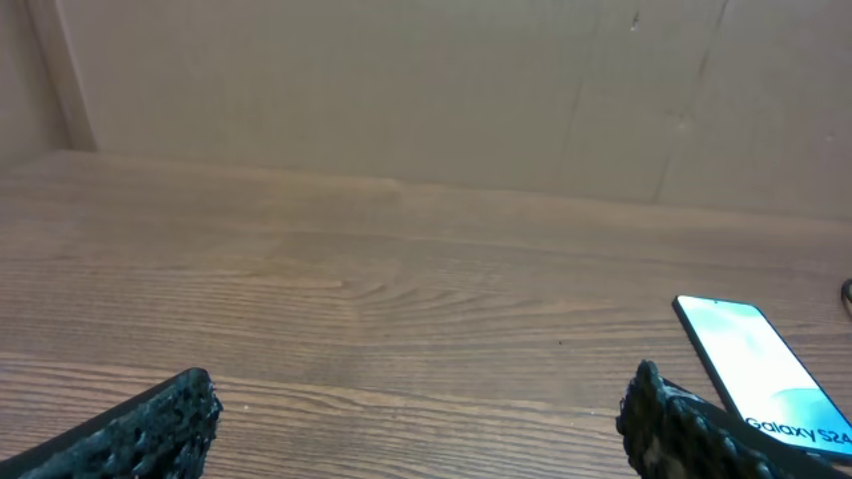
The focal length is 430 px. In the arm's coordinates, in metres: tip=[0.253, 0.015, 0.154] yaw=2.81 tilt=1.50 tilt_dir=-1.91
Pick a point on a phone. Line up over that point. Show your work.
Phone: pixel (774, 394)
Spot straight below the gripper: below the image
Gap right in the image ≈ 0.271 m
Gap up in the image ≈ 0.148 m
Image right, in the arm's axes = (cos(yaw), sin(yaw)) = (cos(2.81), sin(2.81)) = (-0.946, 0.326)
Image up, in the arm's axes = (-sin(yaw), cos(yaw)) = (-0.326, -0.946)
Move = gap right × image right + gap up × image up = 0.271 × (-0.946, 0.326) + 0.148 × (-0.326, -0.946) = (-0.305, -0.052) m
Target = tip + move = (0.253, 0.015) + (-0.305, -0.052) = (-0.052, -0.037) m
Length of the move = √((-0.305)² + (-0.052)²) = 0.309 m
Lined up before moving (within 0.02 m)? 0.309 ≥ 0.02, so no
